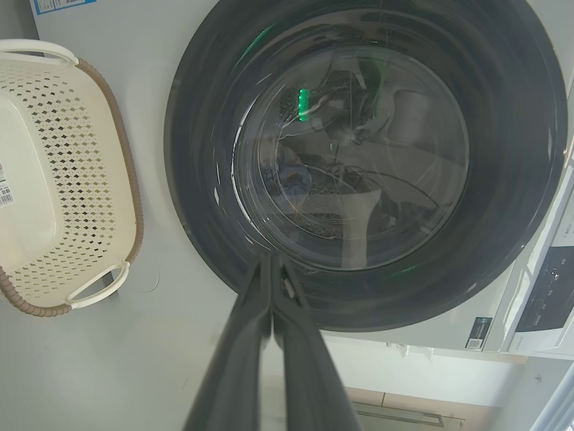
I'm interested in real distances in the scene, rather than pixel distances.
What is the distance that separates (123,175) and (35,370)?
0.345 meters

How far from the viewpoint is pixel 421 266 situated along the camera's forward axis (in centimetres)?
41.1

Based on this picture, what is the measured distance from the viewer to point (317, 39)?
345 millimetres

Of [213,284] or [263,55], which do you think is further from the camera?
[213,284]

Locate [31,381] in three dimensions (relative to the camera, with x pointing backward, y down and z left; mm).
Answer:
(-401, 261, 400)

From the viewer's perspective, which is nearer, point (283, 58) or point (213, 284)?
point (283, 58)

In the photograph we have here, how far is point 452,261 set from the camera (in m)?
0.384

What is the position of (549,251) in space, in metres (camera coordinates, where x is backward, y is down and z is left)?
(-0.382, 0.046, -0.334)

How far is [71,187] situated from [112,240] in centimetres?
10.1

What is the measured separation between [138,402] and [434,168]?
0.825 metres

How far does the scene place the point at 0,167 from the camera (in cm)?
36.2

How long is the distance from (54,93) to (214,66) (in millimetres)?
215

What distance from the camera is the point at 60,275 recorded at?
0.369m

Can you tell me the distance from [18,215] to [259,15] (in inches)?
16.72

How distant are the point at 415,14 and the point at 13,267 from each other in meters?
0.593

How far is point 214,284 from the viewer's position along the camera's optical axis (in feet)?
1.606

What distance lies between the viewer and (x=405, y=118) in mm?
384

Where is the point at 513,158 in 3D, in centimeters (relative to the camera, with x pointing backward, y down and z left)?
(-32.4, -6.0, -24.1)

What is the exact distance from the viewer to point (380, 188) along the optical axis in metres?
0.422

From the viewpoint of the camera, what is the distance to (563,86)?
0.936 feet
